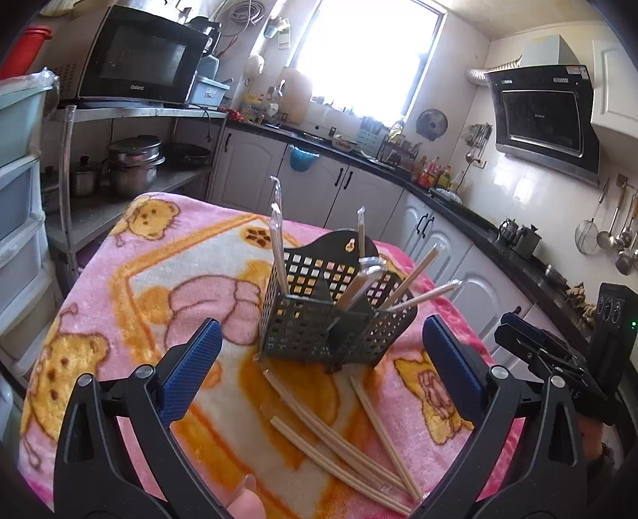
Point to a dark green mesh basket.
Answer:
(335,315)

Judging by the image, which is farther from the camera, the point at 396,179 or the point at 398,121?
the point at 398,121

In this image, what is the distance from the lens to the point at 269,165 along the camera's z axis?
1.485 m

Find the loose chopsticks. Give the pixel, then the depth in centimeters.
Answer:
[343, 443], 20.7 centimeters

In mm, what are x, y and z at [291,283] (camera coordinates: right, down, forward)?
(-35, 37, 314)

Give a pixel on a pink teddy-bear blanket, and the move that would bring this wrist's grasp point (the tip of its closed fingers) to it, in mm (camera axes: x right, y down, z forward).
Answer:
(168, 256), offset (-260, -32, 239)

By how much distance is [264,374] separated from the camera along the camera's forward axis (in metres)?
0.258

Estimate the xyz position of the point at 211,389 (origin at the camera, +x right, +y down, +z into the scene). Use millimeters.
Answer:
(-116, 145, 218)

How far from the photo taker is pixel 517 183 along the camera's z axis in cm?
115.6

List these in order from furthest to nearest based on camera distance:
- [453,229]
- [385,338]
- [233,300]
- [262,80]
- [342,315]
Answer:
1. [262,80]
2. [453,229]
3. [233,300]
4. [385,338]
5. [342,315]

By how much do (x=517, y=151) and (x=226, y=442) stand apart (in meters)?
1.863

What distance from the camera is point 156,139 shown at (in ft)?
2.548

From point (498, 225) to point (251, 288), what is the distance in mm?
1589

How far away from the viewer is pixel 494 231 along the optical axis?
3.940ft

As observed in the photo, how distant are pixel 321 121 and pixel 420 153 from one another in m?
0.908

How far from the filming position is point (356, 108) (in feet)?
6.031

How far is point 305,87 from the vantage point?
5.563 feet

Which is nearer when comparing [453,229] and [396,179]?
[453,229]

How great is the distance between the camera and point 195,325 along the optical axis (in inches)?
11.05

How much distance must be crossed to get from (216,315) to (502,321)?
36.0 centimetres
